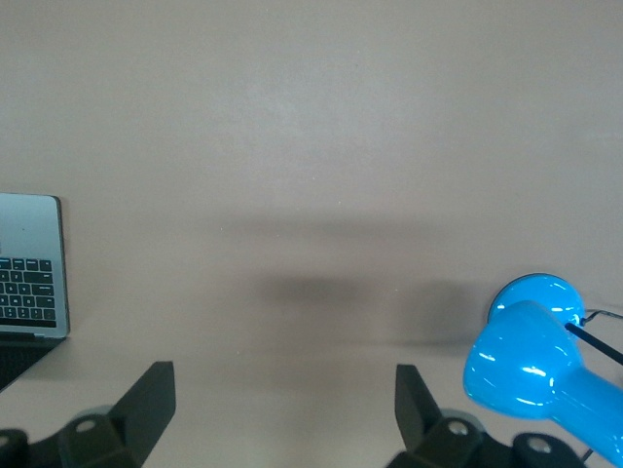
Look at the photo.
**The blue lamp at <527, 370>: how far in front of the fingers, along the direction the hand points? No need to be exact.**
14 centimeters.

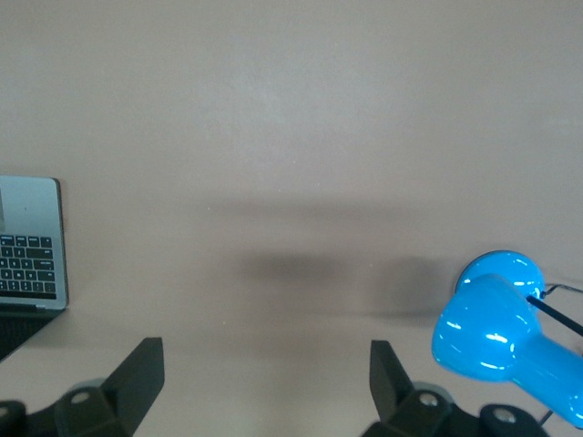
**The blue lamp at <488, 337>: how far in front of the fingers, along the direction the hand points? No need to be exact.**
15 centimeters.

